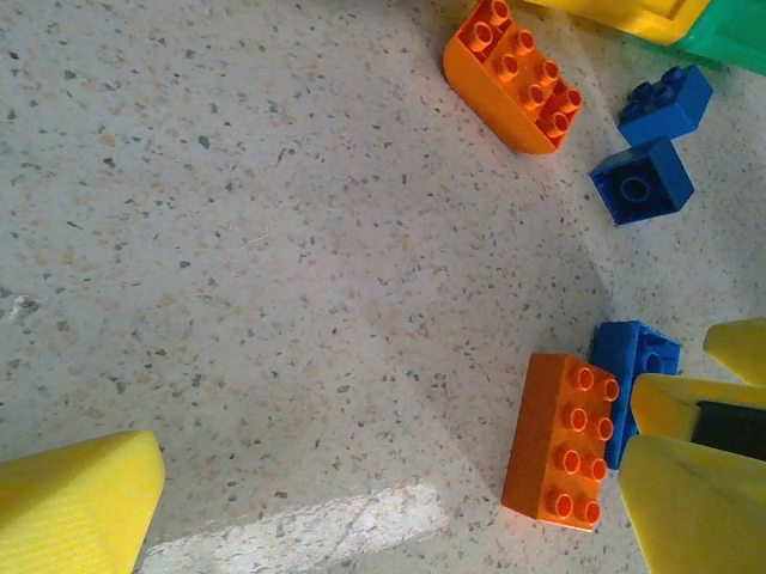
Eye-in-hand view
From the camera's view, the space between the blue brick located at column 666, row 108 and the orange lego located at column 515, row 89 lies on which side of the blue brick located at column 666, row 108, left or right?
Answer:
left
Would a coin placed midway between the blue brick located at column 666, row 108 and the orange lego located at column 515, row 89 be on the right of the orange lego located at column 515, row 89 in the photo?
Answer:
yes
